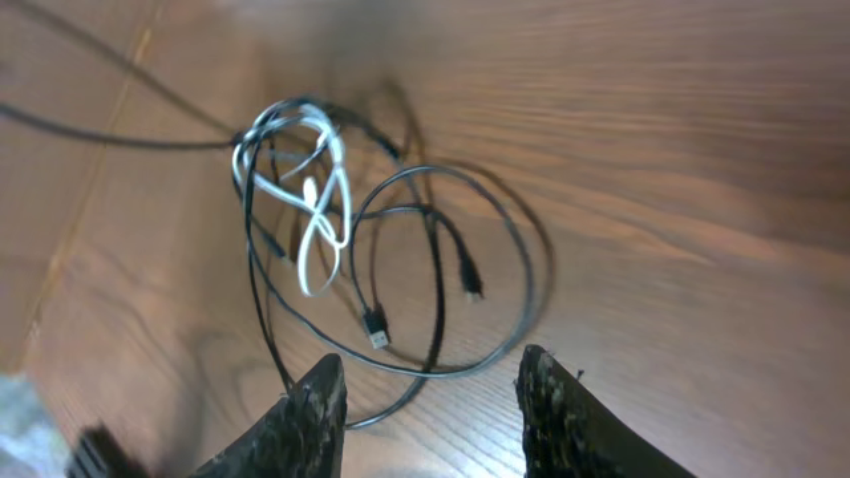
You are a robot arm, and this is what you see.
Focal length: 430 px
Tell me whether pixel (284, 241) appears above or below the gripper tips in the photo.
In the photo, pixel (284, 241) is above the gripper tips.

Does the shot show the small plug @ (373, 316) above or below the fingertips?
The small plug @ (373, 316) appears above the fingertips in the shot.

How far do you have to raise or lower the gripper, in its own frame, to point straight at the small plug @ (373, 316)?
Move the gripper 14.0 cm down.

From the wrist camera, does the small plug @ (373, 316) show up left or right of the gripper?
left

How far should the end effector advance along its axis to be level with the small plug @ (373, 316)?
23.0 cm or so.

